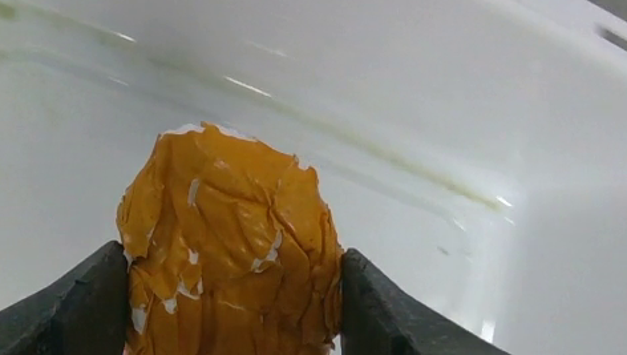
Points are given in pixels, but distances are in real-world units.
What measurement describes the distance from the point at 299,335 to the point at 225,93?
214 millimetres

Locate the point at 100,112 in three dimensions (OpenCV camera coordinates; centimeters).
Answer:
(-11.3, -3.4, 29.4)

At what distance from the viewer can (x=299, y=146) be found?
1.101 ft

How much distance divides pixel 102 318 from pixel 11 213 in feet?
0.64

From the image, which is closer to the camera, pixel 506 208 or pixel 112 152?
pixel 112 152

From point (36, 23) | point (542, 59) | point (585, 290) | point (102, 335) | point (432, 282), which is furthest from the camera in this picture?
point (432, 282)

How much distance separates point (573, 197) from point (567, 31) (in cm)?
15.1

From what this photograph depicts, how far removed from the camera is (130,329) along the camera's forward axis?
12.9cm

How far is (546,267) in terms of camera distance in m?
0.36

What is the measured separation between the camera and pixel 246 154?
0.426ft

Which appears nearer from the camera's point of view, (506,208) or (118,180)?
(118,180)

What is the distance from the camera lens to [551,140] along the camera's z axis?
306 mm

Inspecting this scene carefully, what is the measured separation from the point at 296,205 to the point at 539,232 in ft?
0.93

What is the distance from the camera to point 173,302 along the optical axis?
0.413ft

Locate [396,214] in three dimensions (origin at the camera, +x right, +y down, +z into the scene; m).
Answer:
(0.050, 0.023, 0.357)

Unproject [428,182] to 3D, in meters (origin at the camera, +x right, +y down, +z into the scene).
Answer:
(0.071, 0.003, 0.368)

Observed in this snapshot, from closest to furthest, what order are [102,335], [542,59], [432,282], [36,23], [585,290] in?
[102,335] → [542,59] → [36,23] → [585,290] → [432,282]

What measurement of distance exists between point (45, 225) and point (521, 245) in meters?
0.29

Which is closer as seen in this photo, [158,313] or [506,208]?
[158,313]

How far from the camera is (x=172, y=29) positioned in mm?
309

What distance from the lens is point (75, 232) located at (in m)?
0.28

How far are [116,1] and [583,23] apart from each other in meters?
0.22

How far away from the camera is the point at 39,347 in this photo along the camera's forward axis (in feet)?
0.26
